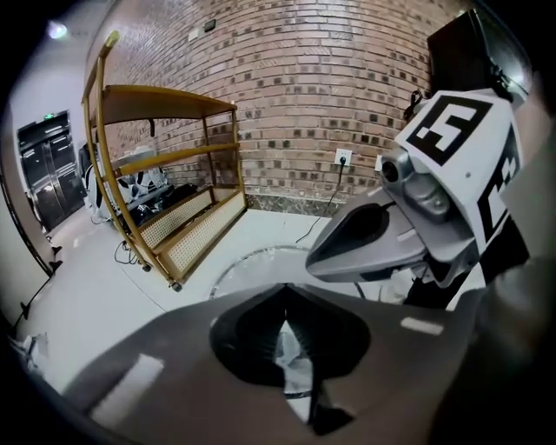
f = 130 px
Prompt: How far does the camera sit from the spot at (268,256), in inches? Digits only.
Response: 9.8

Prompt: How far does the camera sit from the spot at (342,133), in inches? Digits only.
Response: 23.2

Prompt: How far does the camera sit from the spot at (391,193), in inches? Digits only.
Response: 3.7

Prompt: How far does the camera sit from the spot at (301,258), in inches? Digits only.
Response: 9.9

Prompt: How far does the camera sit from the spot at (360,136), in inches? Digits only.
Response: 22.4

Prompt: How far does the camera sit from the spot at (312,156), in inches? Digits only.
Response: 27.2

